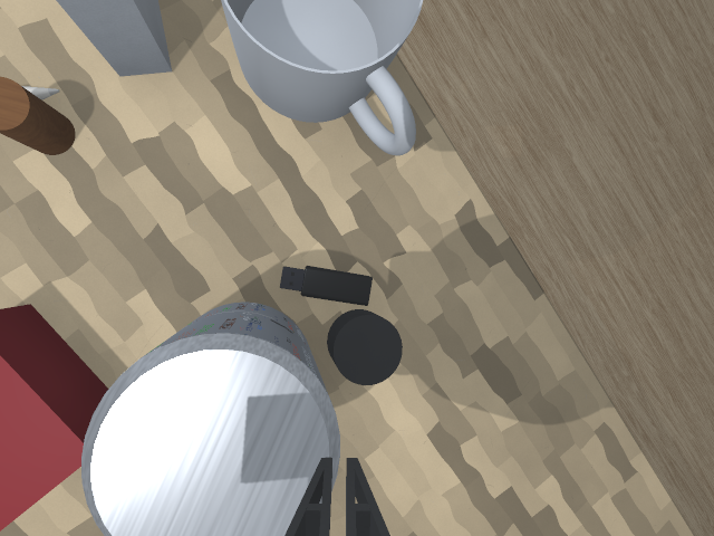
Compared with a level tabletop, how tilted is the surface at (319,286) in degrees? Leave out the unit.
0
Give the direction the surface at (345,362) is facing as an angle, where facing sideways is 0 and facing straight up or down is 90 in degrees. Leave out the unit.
90
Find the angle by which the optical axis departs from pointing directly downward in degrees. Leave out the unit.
11
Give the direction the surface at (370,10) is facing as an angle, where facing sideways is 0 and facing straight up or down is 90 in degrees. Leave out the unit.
4
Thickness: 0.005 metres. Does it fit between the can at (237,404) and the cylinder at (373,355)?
Yes.
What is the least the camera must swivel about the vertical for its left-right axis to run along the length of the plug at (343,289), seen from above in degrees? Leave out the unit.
10
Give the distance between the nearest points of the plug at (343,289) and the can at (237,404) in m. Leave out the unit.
0.011
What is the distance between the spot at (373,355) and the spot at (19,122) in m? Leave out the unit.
0.185
